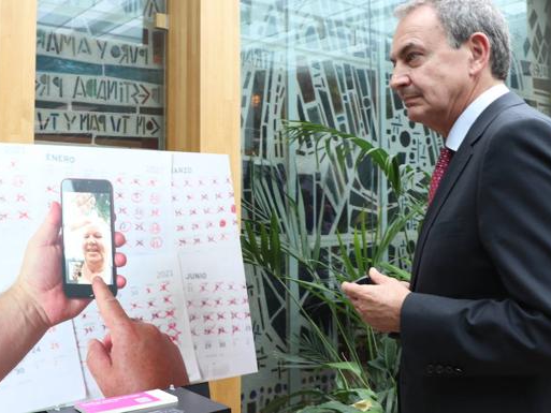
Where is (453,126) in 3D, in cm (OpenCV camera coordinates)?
(38, -17, 145)

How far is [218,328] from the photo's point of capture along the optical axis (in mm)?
1890

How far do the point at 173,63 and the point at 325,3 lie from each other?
99cm

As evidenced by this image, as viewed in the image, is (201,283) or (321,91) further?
(321,91)

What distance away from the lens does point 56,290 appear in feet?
5.19

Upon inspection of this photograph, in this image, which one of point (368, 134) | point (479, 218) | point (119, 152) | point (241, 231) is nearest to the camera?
point (479, 218)

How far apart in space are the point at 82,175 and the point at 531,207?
1067mm

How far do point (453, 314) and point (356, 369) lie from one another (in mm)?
1339

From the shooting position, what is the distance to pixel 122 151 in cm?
178

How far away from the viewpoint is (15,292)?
1.52 m

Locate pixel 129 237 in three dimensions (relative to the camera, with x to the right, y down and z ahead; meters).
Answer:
(-0.38, 0.08, 1.73)

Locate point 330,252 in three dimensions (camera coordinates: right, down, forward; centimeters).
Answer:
(26, 22, 322)

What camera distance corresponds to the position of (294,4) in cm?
318

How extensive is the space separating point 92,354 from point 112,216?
1.15 ft

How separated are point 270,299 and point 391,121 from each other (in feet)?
3.97

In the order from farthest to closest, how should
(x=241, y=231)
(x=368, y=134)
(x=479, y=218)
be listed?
(x=368, y=134) > (x=241, y=231) > (x=479, y=218)

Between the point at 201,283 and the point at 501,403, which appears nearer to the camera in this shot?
the point at 501,403

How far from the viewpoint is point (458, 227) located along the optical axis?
4.21 feet

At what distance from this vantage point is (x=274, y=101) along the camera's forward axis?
306 cm

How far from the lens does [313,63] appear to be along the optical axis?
127 inches

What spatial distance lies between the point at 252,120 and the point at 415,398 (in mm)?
1817

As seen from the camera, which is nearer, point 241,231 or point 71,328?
point 71,328

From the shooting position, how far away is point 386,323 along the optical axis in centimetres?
138
